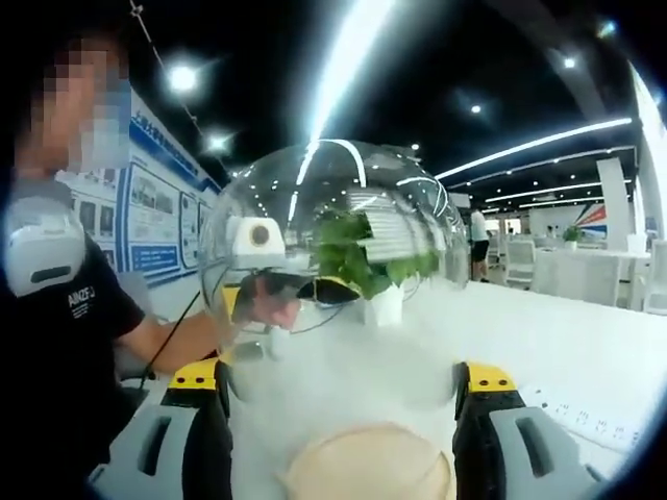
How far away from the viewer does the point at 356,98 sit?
Somewhere near 2266 millimetres.
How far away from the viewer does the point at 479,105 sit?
Somewhere near 2034 millimetres.
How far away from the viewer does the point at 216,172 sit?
Somewhere near 3646 millimetres.
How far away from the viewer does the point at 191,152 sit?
Somewhere near 2531 millimetres.
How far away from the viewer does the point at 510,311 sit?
Somewhere near 523 millimetres.
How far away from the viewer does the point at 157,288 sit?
Somewhere near 1697 millimetres.
